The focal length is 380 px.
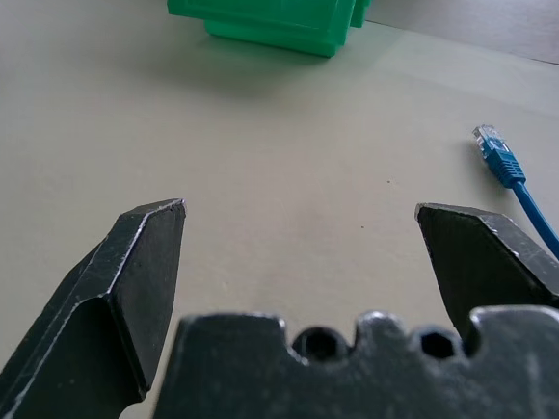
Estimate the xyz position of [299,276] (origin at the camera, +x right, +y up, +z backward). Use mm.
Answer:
(9, -30, -167)

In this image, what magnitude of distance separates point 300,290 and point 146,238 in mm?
100

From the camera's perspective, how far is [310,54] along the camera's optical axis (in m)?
0.279

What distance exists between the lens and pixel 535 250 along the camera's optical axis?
0.220 ft

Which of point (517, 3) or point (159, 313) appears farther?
point (517, 3)

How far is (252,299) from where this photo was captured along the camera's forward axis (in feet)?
0.528

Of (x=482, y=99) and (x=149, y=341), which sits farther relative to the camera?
(x=482, y=99)

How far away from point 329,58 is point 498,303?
0.243 metres

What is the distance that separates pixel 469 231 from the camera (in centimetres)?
7.8

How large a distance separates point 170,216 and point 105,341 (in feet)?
0.110

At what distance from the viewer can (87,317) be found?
0.057 metres

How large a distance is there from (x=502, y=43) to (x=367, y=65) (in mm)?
104

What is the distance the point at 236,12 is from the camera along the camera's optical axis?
0.243 meters

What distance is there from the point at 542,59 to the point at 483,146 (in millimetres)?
124

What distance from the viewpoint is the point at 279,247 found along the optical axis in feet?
0.584

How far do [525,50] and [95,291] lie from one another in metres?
0.322

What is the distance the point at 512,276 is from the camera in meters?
0.066

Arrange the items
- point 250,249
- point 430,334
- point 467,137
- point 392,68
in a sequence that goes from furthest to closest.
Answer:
point 392,68, point 467,137, point 250,249, point 430,334

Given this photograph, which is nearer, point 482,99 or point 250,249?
point 250,249

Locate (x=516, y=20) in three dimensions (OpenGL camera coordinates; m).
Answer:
(0.184, 0.147, -0.291)

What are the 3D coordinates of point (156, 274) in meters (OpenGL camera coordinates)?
(-0.025, -0.013, -0.075)

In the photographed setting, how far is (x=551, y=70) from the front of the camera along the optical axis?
257mm

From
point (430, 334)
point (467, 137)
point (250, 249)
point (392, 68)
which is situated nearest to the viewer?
point (430, 334)
